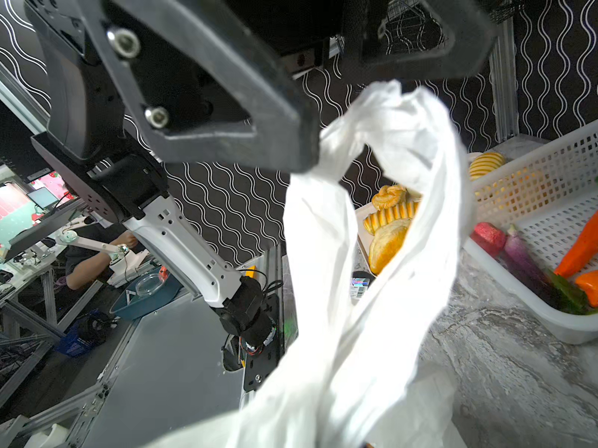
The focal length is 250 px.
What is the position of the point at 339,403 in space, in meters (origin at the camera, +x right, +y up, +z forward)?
(0.011, -0.045, 0.067)

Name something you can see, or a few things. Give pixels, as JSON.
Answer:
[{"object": "handle", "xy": [391, 128]}]

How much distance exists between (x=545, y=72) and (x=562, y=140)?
0.257m

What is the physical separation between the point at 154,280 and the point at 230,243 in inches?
12.50

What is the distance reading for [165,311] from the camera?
831 mm

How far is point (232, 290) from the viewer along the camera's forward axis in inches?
17.42

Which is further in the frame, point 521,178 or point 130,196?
point 521,178

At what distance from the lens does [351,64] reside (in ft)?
0.433

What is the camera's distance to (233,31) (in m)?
0.051

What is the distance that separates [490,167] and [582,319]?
0.385 m

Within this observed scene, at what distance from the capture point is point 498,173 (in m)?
0.411

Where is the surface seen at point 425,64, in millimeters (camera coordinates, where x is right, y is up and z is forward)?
(53, 62, 100)

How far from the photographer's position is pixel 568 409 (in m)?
0.259

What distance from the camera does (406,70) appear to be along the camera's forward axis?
0.357 feet

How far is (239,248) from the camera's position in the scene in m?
0.790

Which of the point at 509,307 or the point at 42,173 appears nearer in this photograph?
the point at 509,307

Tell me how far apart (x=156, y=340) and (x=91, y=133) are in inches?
24.96

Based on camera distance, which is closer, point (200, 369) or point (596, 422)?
point (596, 422)
